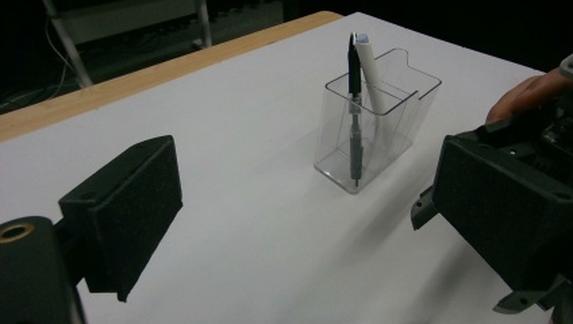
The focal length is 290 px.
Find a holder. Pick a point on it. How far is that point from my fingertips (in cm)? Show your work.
Where the fingertips would meet: at (312, 167), depth ~ 11.2 cm
Holder: at (391, 120), depth ~ 25.3 cm
Forward = object depth - fingertip depth = 25.3 - 11.2 = 14.1 cm
Right of the fingertips ~ 8.1 cm
Down from the fingertips ~ -3.8 cm
Distance = sqrt(forward**2 + right**2 + down**2) = sqrt(14.1**2 + 8.1**2 + (-3.8)**2) = 16.7 cm
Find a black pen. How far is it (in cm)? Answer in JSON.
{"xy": [354, 81], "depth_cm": 27.5}
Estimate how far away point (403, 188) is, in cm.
31.6
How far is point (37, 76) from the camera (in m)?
1.560
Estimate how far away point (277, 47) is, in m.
0.551
